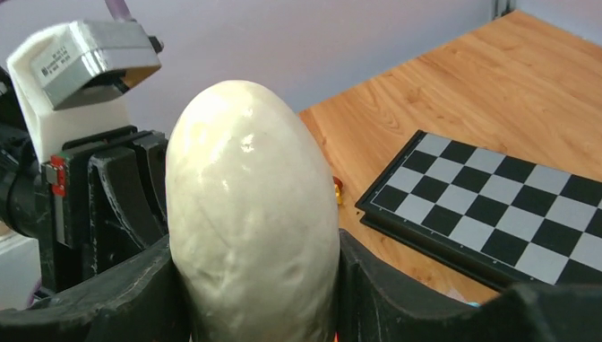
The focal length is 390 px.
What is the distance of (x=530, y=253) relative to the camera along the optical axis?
0.400 m

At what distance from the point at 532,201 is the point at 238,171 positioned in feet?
1.443

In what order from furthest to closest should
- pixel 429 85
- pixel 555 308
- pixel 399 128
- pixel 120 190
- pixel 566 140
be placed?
1. pixel 429 85
2. pixel 399 128
3. pixel 566 140
4. pixel 120 190
5. pixel 555 308

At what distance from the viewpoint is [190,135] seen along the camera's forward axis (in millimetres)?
98

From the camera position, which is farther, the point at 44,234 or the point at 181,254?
the point at 44,234

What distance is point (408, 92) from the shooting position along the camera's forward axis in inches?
27.31

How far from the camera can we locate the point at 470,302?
0.418 metres

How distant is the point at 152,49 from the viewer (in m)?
0.186

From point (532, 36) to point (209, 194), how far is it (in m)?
0.774

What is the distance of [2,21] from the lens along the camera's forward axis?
54.8 cm

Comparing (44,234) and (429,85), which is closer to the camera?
(44,234)

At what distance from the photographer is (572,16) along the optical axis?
2.197 feet

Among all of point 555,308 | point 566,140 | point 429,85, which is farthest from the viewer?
point 429,85

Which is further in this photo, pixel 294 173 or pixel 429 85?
pixel 429 85

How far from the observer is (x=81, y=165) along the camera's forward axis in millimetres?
175

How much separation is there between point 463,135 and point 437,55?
22.7cm

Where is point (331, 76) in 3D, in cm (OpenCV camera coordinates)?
(5.9, -18.8, 78.1)

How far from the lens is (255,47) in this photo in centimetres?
69.7

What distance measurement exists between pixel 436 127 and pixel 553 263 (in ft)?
0.918

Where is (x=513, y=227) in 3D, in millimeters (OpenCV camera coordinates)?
(230, 61, 424)

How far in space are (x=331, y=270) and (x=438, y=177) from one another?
423 mm

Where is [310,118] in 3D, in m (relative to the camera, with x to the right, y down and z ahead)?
(0.017, -0.099, 0.729)

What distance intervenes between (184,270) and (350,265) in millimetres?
45
